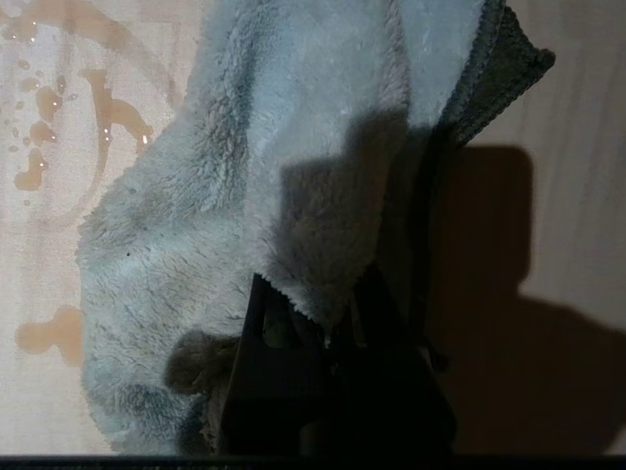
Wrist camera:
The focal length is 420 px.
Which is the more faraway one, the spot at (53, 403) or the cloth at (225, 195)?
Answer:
spot at (53, 403)
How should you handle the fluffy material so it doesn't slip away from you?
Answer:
Pinch a thick fold of it firmly between the jaws and move it smoothly.
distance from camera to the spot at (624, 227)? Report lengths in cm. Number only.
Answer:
15
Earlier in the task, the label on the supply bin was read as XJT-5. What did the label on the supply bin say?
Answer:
It said XJT-5.
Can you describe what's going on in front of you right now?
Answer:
My dark gripper is at a fluffy, pale blue-grey cloth with a dark edge, which lies on a light wood-look surface. There are brownish wet spots and smears on the surface to the left of the cloth. A dark shadow falls across the cloth and the surface on the right.
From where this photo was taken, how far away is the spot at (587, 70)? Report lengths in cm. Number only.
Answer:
14
